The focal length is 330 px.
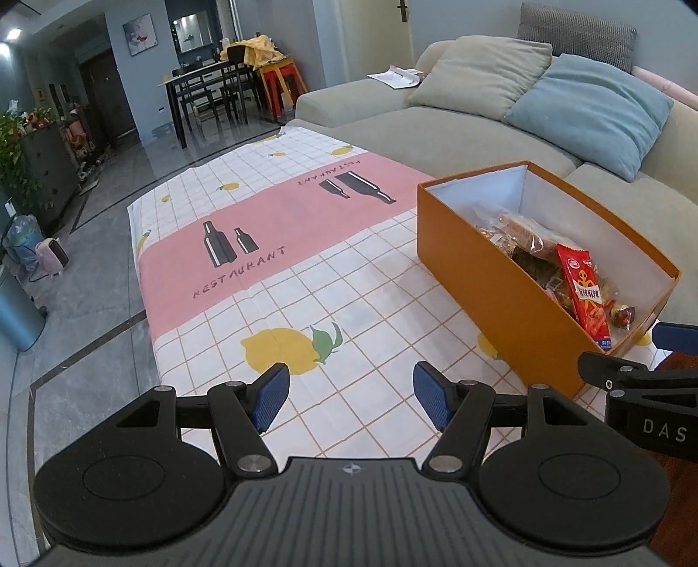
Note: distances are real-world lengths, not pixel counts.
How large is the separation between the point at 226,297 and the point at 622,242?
0.550m

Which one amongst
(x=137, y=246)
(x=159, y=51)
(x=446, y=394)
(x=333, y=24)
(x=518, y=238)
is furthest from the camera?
(x=159, y=51)

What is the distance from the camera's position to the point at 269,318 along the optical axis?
1.341ft

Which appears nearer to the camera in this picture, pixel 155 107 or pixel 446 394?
pixel 446 394

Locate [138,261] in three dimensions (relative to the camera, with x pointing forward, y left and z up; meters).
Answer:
(0.581, 0.452, 0.062)

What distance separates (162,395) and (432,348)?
307 mm

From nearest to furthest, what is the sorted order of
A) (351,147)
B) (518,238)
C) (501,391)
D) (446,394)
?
(446,394)
(501,391)
(518,238)
(351,147)

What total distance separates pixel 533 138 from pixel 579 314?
68.9 cm

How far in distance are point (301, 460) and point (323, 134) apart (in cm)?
103.4

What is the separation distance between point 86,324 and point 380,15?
304.9 centimetres

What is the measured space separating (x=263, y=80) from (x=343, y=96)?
6.104 ft

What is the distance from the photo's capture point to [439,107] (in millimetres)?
989

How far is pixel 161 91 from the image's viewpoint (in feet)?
11.029

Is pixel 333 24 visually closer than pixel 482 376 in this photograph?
No

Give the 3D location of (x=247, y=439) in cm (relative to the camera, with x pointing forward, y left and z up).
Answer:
(6.8, 2.4, -3.5)

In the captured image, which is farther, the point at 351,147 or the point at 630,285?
the point at 351,147

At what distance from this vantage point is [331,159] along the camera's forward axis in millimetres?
757

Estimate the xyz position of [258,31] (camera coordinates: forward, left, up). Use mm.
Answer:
(2626, 1031, 2862)

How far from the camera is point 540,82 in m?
0.731

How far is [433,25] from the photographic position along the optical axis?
4.179ft

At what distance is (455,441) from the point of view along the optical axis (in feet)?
0.220

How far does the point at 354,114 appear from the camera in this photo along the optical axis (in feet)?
3.416

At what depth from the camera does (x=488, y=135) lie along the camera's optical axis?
0.768m
